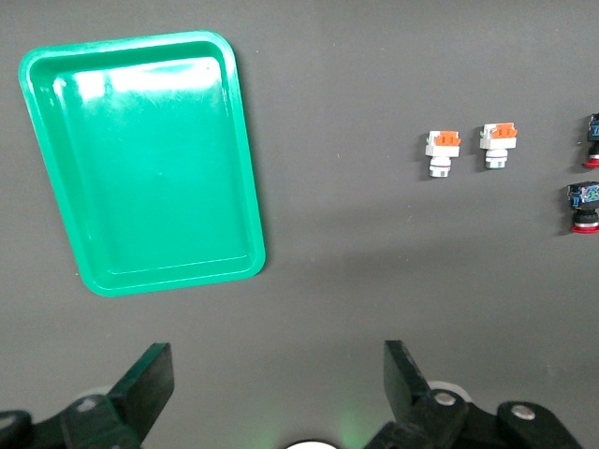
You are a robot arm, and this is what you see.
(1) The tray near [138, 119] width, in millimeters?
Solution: Approximately 263 millimetres.
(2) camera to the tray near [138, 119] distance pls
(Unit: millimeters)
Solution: Approximately 485 millimetres.
